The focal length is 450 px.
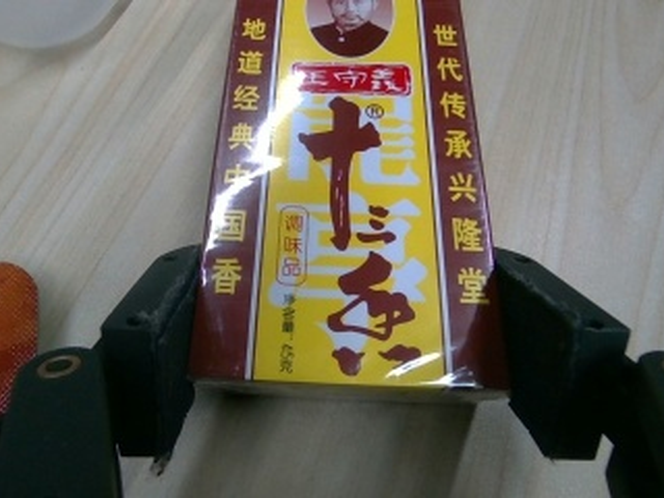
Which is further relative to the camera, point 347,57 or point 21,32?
point 21,32

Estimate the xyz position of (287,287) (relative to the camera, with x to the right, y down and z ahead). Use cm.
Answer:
(-0.8, 0.7, 8.2)

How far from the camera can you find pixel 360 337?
0.260 feet

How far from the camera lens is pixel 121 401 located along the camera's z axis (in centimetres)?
6.7

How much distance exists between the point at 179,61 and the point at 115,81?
0.068 ft

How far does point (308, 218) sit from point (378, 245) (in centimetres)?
1.4

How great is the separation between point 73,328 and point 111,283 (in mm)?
14

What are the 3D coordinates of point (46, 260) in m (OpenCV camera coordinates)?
(-0.074, 0.003, 0.112)

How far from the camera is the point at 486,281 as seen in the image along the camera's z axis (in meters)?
0.09

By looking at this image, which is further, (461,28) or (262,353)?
(461,28)

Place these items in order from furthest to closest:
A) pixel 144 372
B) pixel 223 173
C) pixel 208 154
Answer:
pixel 208 154 → pixel 223 173 → pixel 144 372

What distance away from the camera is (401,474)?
0.10 m

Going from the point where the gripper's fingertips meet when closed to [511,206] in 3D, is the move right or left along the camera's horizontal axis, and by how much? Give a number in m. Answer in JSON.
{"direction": "right", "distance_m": 0.047}

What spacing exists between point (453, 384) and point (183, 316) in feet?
0.15

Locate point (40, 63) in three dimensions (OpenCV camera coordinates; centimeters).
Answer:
(-9.2, -5.8, 13.5)

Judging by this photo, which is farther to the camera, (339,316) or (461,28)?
(461,28)

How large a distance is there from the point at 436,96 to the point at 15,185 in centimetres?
11.3

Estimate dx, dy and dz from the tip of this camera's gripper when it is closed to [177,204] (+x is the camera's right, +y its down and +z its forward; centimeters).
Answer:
(-4.4, -2.0, 0.6)

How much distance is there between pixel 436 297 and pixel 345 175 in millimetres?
30

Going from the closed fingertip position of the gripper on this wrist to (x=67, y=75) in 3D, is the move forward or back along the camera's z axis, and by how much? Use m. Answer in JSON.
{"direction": "forward", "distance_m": 0.020}

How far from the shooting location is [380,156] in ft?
0.30

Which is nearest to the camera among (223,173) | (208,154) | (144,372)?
(144,372)

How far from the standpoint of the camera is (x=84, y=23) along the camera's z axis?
0.13m

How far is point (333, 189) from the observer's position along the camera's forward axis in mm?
90

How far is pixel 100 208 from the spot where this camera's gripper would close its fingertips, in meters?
0.07

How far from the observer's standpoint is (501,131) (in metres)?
0.14

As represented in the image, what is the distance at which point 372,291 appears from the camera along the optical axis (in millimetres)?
82
